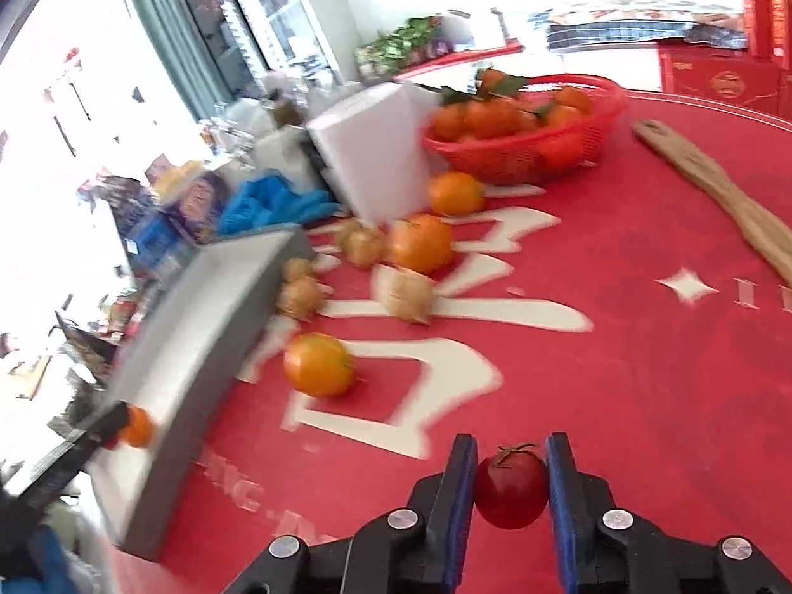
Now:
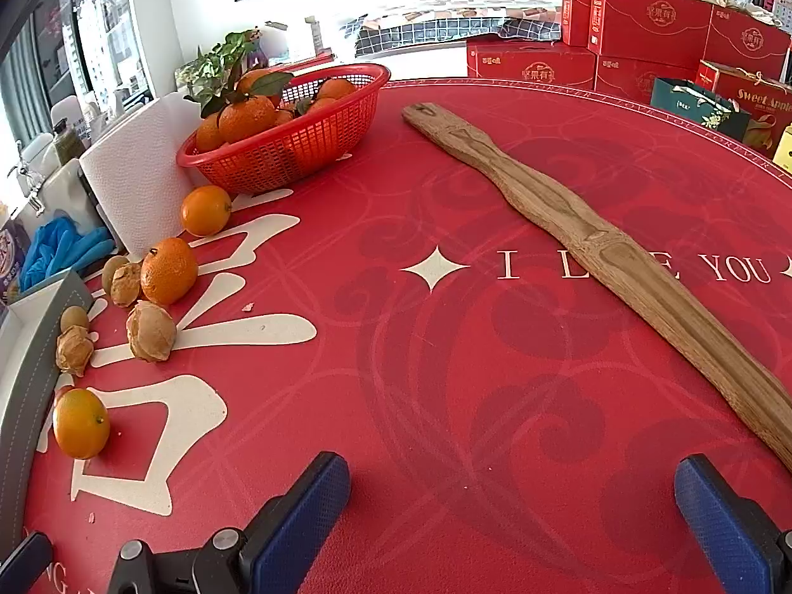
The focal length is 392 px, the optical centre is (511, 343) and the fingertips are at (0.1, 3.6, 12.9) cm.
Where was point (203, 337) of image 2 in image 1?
[464, 308]
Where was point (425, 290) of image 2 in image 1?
[677, 302]
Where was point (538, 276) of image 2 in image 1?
[766, 306]
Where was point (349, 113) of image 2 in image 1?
[597, 126]
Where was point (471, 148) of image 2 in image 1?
[706, 176]
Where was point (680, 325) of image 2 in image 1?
out of view
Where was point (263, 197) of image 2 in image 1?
[510, 190]
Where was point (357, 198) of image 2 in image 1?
[608, 207]
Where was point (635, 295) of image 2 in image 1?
out of view
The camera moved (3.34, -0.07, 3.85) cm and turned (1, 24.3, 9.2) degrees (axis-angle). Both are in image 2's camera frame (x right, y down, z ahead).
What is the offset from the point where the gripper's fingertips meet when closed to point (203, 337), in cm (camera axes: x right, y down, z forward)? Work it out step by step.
Same point in image 1: (464, 308)
Lens distortion: too large to triangulate
Estimated depth ≈ 14.4 cm
Right of the camera ≈ -14.6 cm
Down from the camera ≈ -0.3 cm
From the fingertips = (right, down, depth) - fingertips = (-14.6, -0.3, 14.4) - (0.1, 3.6, 12.9) = (-14.7, -3.9, 1.5) cm
Between the fingers? no
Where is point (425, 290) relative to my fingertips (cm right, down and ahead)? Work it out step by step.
Same point in image 1: (677, 302)
Lens distortion: too large to triangulate
Estimated depth ≈ 15.9 cm
Right of the camera = (x - centre x) · depth / focal length = (425 - 511) · 15.9 / 392 = -3.5 cm
Down from the camera = (y - centre y) · depth / focal length = (290 - 343) · 15.9 / 392 = -2.1 cm
From the fingertips = (right, down, depth) - fingertips = (-3.5, -2.1, 15.9) - (0.1, 3.6, 12.9) = (-3.6, -5.7, 3.0) cm
Between the fingers? no
